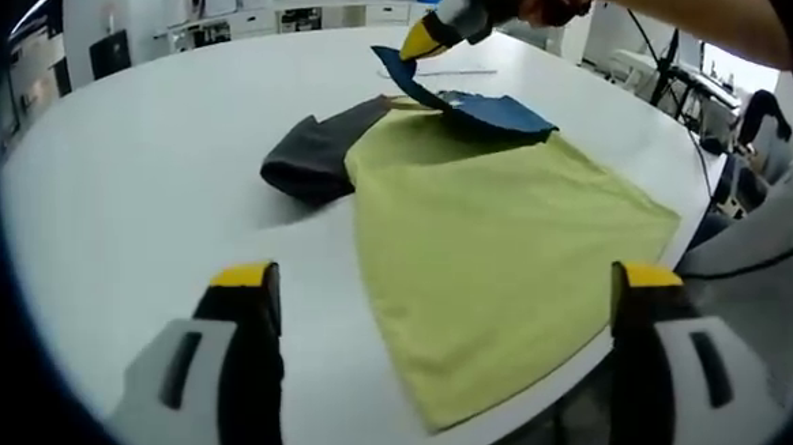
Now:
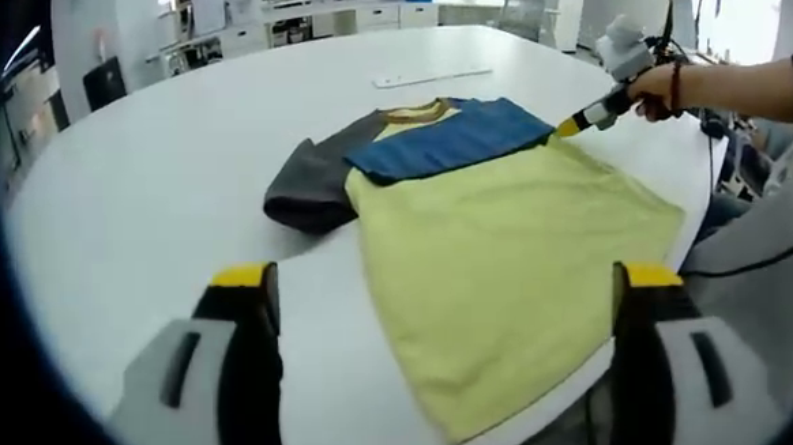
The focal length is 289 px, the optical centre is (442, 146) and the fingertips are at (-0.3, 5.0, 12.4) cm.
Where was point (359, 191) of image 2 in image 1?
[357, 167]
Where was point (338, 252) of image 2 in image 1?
[333, 223]
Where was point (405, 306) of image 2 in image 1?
[395, 283]
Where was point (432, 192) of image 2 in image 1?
[431, 176]
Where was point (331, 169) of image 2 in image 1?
[332, 144]
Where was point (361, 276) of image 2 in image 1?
[354, 250]
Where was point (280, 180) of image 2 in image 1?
[280, 148]
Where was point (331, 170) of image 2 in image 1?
[331, 145]
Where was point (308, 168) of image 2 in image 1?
[309, 141]
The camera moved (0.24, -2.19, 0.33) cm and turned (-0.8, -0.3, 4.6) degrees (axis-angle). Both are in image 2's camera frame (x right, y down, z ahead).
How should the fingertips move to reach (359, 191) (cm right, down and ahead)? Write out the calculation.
Same point in image 1: (357, 167)
Lens distortion: too large to triangulate
Depth: about 29.3 cm
Right of the camera: about -8.8 cm
Down from the camera: about 4.8 cm
From the fingertips = (right, down, depth) - fingertips = (-8.8, 4.8, 29.3) - (-0.3, 5.0, 12.4) = (-8.5, -0.2, 16.9) cm
Between the fingers? no
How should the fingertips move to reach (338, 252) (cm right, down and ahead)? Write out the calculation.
Same point in image 1: (333, 223)
Lens distortion: too large to triangulate
Depth: about 24.6 cm
Right of the camera: about -9.8 cm
Down from the camera: about 10.0 cm
From the fingertips = (right, down, depth) - fingertips = (-9.8, 10.0, 24.6) - (-0.3, 5.0, 12.4) = (-9.5, 5.0, 12.2) cm
Between the fingers? no
